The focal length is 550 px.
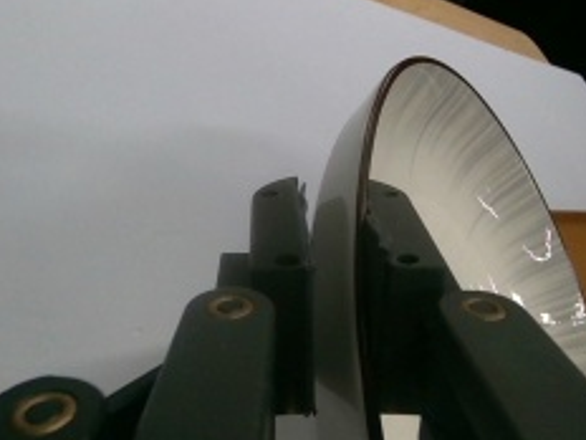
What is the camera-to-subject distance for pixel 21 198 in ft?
0.633

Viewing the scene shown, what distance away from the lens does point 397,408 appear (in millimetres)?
87

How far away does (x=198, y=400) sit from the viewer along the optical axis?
58 mm

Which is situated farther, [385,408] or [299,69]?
[299,69]

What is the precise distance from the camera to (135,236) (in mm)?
210

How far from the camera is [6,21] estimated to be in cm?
23.4

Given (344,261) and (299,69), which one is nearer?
(344,261)

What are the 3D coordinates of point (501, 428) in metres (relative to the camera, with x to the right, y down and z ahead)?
(0.022, 0.022, 0.057)

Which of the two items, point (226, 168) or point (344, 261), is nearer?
point (344, 261)

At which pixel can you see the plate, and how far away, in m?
(458, 208), 0.198 m

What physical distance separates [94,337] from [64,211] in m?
0.050

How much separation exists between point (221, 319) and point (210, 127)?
0.203 m

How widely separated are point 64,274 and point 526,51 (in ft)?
2.372

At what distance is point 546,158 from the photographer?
50.4cm

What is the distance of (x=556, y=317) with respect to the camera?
199mm

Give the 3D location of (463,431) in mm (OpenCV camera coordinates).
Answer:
(22, 27, 69)

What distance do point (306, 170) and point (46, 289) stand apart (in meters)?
0.149

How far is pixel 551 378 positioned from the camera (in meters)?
0.062
